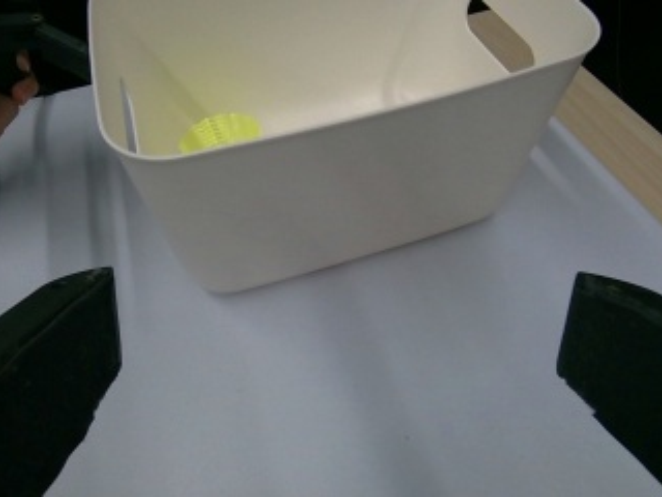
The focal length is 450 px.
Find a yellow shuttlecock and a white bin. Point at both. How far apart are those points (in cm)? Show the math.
Yellow shuttlecock: at (224, 129), depth ≈ 33.0 cm
White bin: at (402, 121), depth ≈ 21.2 cm
Difference in the image plane ≈ 10.5 cm
Depth difference = 33.0 - 21.2 = 11.8 cm
Distance = √(difference in the image plane² + depth difference²) = √(10.5² + 11.8²) = 15.8 cm
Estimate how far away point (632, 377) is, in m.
0.072
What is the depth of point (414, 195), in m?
0.274
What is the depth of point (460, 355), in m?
0.288
